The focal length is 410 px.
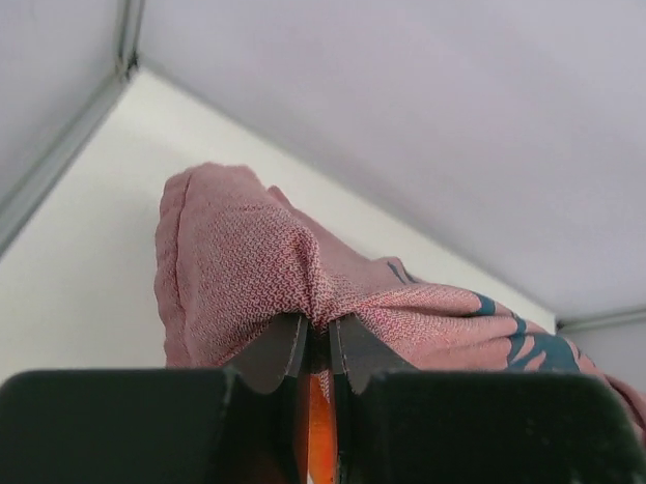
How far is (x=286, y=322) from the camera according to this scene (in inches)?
4.09

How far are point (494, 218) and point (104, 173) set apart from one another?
2.302ft

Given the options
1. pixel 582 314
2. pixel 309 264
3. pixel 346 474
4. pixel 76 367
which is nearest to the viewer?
pixel 346 474

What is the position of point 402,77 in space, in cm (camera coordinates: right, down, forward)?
(11.6, -24.7, 60.9)

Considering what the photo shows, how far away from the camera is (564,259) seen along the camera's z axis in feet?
2.79

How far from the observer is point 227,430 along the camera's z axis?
0.124ft

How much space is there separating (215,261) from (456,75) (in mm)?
565

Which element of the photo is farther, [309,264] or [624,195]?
[624,195]

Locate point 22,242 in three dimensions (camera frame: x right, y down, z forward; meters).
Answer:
(-0.406, 0.000, 0.536)

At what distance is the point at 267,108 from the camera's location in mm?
732

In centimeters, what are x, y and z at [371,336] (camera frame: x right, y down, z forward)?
(1.1, 2.2, 9.5)

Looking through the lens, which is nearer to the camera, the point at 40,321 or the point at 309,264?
the point at 309,264

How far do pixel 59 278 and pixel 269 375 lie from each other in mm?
586

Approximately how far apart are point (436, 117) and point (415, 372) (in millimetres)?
674

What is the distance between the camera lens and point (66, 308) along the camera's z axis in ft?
1.74

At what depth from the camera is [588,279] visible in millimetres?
885

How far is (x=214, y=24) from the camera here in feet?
2.05

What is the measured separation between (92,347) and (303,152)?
49.1 cm

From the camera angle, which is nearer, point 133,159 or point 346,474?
point 346,474

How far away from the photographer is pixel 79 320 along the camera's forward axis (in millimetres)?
531

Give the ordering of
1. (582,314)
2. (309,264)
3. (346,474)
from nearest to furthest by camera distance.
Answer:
1. (346,474)
2. (309,264)
3. (582,314)

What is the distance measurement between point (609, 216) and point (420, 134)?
0.37m

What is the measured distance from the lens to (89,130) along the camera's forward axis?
25.19 inches
